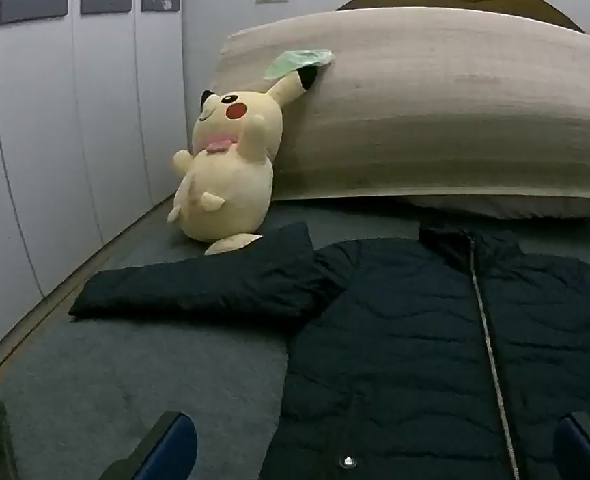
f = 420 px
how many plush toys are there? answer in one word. one
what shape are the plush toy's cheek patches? they're round, like red circles.
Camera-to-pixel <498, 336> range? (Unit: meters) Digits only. 0.466
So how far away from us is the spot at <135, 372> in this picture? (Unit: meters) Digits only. 0.453
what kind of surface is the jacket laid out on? a flat, dark grey fabric surface
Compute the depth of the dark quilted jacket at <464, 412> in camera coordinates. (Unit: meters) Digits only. 0.368
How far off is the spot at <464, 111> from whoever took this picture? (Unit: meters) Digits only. 0.752
